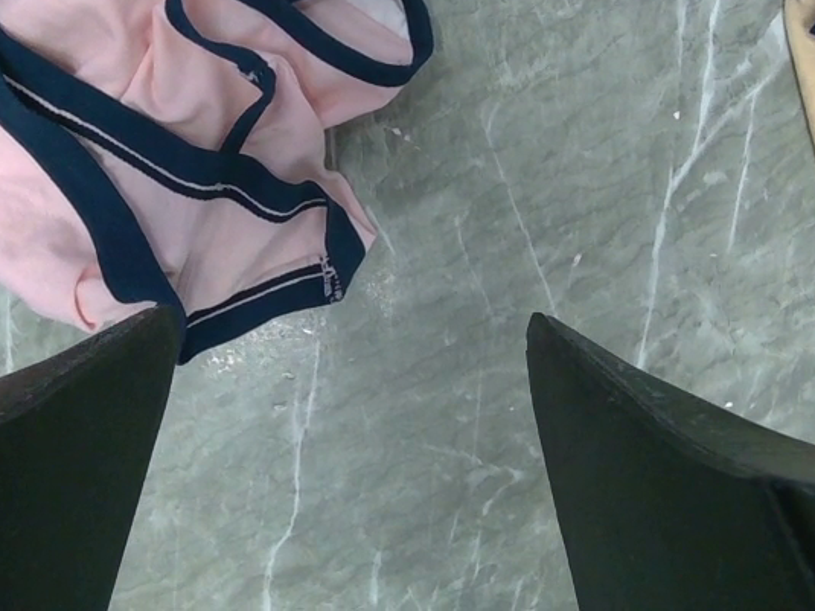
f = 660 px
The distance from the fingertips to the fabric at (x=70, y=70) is 0.117 metres.
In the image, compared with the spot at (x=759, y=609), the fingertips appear higher.
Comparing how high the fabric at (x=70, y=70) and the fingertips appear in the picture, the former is higher.
